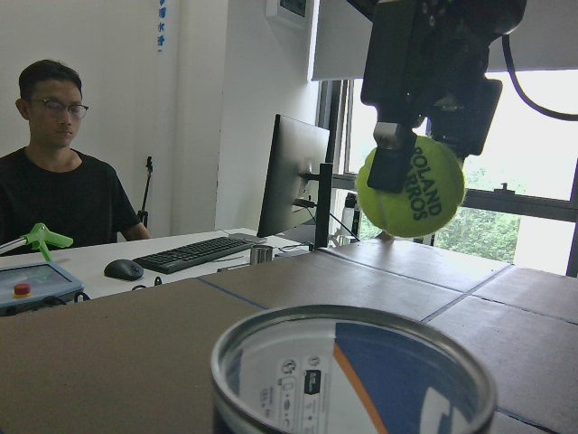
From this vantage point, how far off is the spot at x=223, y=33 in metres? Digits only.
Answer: 2.31
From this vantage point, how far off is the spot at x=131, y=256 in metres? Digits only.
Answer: 1.29
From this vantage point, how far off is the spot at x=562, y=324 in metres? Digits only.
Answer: 0.75
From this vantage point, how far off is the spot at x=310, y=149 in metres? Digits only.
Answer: 1.31
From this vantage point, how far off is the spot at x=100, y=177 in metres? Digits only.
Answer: 1.52
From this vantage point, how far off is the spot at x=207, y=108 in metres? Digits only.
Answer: 2.43
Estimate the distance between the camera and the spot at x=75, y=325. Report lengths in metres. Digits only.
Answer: 0.58
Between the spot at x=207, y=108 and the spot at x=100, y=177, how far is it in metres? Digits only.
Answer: 1.05
